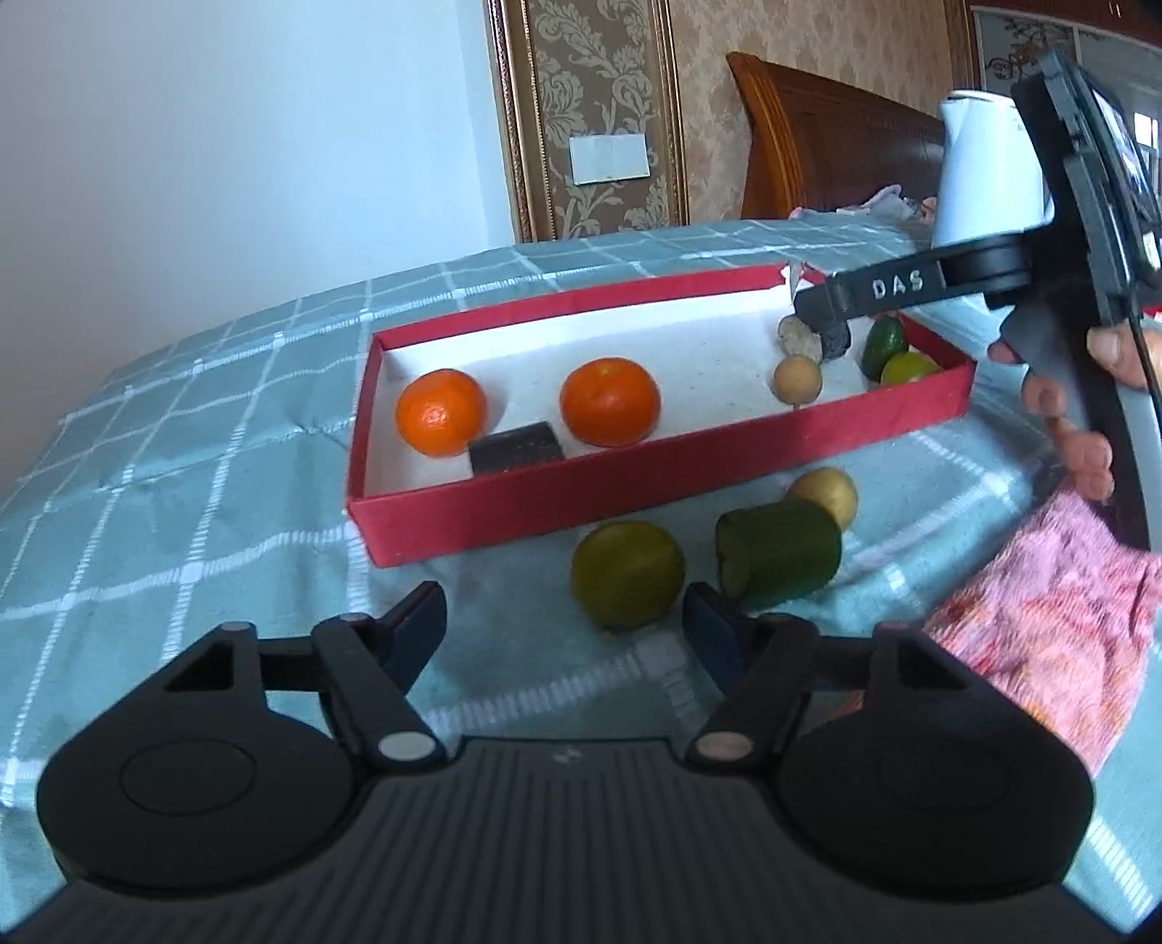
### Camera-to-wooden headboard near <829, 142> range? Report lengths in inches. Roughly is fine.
~45 in

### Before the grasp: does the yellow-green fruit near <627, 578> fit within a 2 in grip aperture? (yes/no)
Yes

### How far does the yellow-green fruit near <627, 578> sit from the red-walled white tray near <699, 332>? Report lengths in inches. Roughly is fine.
~10 in

